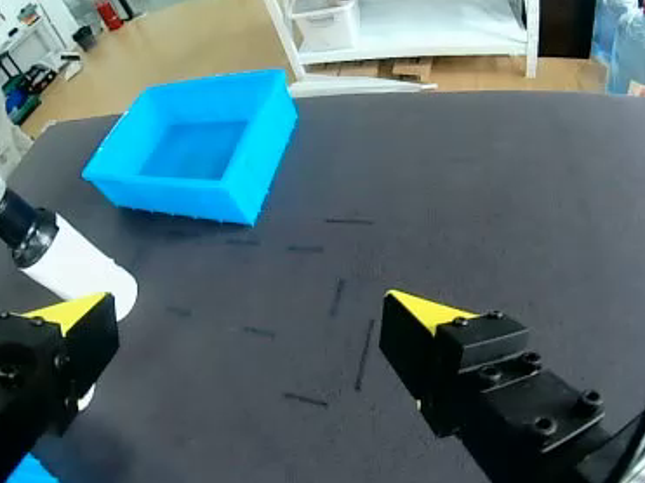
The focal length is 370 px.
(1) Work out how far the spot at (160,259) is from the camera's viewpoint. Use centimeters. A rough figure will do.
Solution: Along the camera's viewing axis, the spot at (160,259) is 37 cm out.
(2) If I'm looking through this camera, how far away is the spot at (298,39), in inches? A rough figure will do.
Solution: The distance between the lens and the spot at (298,39) is 63 in.
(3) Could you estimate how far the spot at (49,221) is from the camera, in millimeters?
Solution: Looking through the camera, the spot at (49,221) is about 247 mm away.
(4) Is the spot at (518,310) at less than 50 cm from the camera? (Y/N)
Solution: Y
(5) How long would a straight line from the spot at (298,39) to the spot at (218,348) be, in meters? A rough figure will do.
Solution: A string stretched from the spot at (298,39) to the spot at (218,348) would measure 1.69 m.
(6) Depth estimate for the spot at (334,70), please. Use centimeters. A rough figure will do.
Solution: The range from the camera to the spot at (334,70) is 163 cm.
